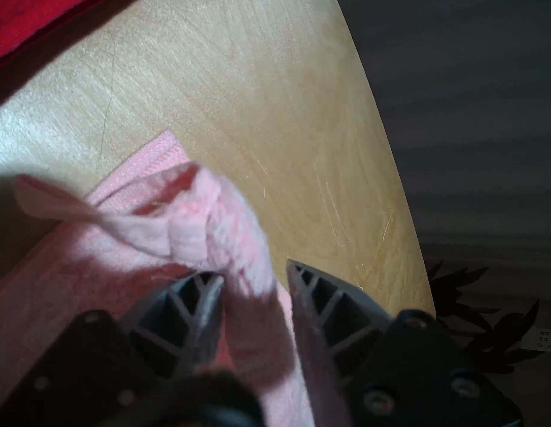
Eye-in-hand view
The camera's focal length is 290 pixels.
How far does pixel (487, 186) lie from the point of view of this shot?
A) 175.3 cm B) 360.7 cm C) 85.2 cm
C

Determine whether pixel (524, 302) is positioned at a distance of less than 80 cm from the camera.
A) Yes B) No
B

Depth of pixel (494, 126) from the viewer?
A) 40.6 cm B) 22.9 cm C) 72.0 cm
C

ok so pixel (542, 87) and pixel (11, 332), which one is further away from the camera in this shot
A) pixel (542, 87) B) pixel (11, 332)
A

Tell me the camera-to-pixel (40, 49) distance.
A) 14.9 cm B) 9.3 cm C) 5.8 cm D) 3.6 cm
B

